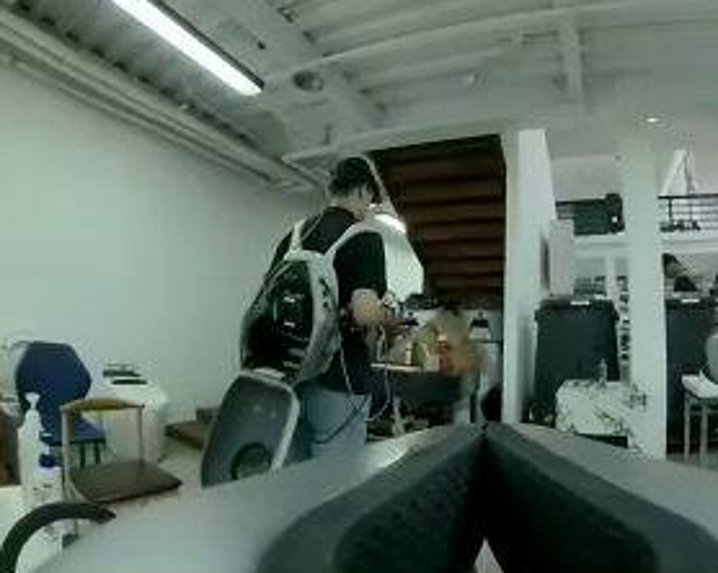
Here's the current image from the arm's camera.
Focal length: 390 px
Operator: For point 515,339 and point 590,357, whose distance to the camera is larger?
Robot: Point 515,339
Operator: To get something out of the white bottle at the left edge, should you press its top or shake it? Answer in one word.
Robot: Press
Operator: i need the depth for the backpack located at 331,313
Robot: About 4.4ft
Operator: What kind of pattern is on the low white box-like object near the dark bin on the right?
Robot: It has dark, irregular blotches on a white surface.
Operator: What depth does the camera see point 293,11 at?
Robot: About 7.0ft
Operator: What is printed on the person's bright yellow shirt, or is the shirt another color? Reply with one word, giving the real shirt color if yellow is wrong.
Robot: Black
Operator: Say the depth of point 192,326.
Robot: About 12.4ft
